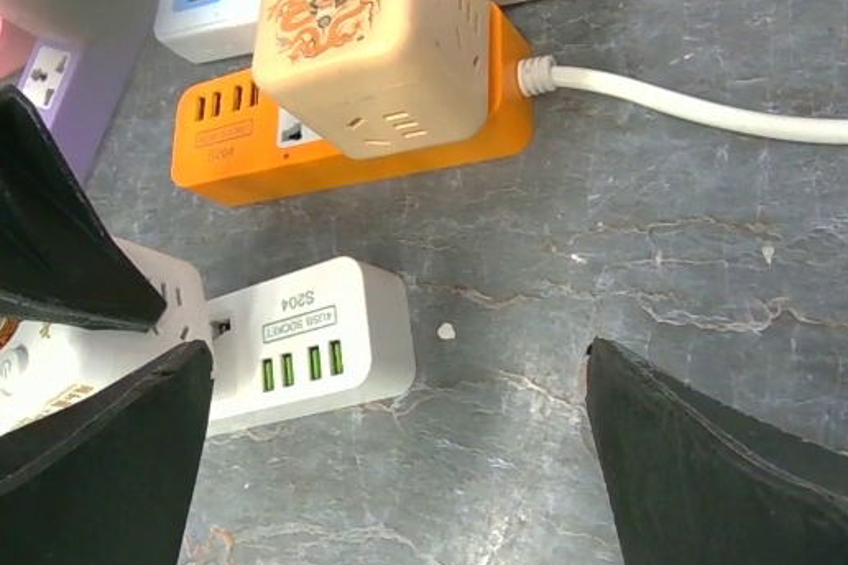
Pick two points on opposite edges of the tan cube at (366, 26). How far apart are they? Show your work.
Real size ≈ 7.3 cm
Endpoints: (258, 26), (487, 26)
Size in the image = 487 - 258 = 229 px
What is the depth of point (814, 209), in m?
0.212
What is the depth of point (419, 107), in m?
0.216
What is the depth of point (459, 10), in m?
0.216
